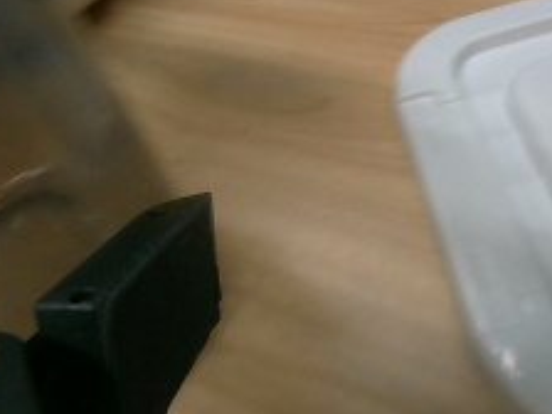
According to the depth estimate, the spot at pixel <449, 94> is 18.4 centimetres from the camera.
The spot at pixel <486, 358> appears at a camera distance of 13.1 centimetres.
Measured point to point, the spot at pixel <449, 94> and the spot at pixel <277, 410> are 11.9 centimetres apart.
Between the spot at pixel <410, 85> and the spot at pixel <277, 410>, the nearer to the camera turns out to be the spot at pixel <277, 410>.
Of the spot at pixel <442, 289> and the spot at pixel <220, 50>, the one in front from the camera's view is the spot at pixel <442, 289>.
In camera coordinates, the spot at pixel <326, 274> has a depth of 16.8 centimetres.
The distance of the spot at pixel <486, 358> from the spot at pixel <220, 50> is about 18.5 centimetres.
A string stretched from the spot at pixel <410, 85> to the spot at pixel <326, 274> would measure 7.7 centimetres.
